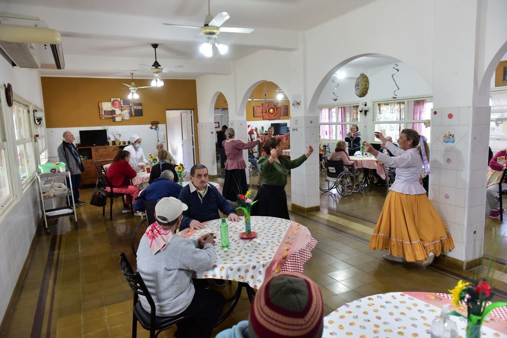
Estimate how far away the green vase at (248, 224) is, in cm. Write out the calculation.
Edges: (247, 211), (249, 238)
Real span ≈ 22.4 cm
Span in pixels = sqrt((249 - 247)^2 + (238 - 211)^2) = 27 px
Focal length ≈ 330 px
Depth = focal length * real span / span in pixels = 330 * 22.4 / 27 = 273.8 cm
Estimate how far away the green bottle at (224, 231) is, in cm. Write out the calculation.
Edges: (223, 217), (225, 248)
Real span ≈ 23.3 cm
Span in pixels = sqrt((225 - 223)^2 + (248 - 217)^2) = 31 px
Depth = focal length * real span / span in pixels = 330 * 23.3 / 31 = 248.0 cm
